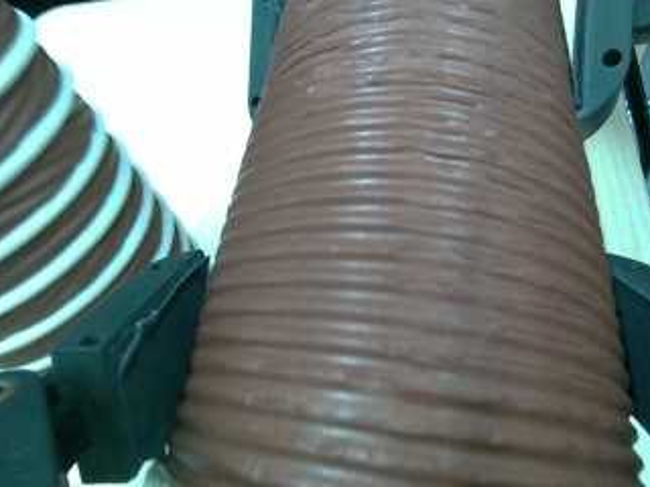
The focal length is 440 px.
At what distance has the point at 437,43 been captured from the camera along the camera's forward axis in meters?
0.07

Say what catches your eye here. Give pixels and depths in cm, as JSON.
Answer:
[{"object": "brown cup", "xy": [415, 252], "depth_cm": 5.6}]

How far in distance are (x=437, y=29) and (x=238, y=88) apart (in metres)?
0.29

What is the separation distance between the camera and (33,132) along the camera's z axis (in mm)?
114

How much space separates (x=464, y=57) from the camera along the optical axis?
69mm

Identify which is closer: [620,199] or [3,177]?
[3,177]

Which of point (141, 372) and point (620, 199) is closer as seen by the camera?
point (141, 372)

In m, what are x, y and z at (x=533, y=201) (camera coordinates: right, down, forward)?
(0.030, -0.006, 0.061)

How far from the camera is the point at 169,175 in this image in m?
0.29

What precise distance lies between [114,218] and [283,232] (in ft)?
0.31

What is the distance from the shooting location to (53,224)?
0.402ft

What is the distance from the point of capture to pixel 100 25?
48.4 cm

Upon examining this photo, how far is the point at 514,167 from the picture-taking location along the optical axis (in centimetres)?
6.2

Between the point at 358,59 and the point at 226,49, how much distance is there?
1.150 feet

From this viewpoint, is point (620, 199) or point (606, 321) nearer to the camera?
point (606, 321)

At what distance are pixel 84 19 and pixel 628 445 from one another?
615 mm

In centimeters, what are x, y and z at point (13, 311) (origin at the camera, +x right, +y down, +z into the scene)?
(-8.5, 1.9, 12.4)

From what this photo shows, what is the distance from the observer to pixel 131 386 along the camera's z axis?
0.208 feet
